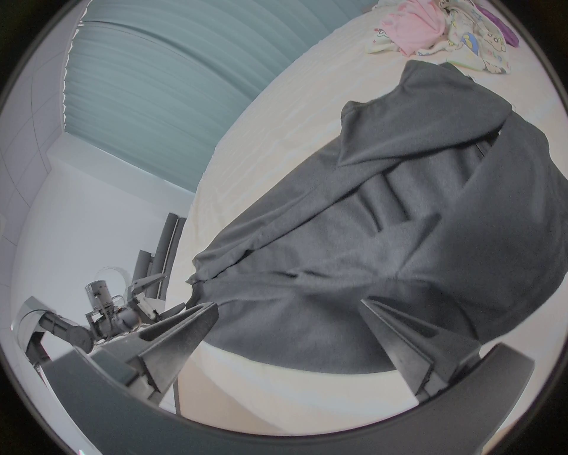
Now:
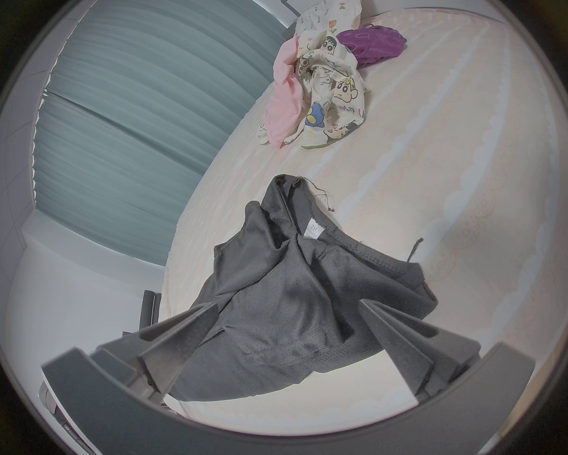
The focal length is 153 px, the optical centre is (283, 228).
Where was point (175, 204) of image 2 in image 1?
[216, 128]
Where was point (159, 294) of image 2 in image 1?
[183, 218]
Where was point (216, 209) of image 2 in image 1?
[291, 111]
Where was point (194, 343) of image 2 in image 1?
on the gripper
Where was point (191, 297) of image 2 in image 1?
[238, 207]
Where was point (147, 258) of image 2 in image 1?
[177, 182]
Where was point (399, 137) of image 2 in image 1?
out of view
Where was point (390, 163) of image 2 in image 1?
out of view
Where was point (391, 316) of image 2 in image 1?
on the gripper
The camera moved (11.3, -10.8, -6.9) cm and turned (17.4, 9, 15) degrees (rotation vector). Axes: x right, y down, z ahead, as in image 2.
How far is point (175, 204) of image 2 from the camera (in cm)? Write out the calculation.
In image 1: (216, 128)
Lens distortion: too large to triangulate
Estimated depth ~ 154.3 cm
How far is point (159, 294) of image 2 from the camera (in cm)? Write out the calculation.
In image 1: (183, 218)
Lens distortion: too large to triangulate
Estimated depth ~ 174.3 cm
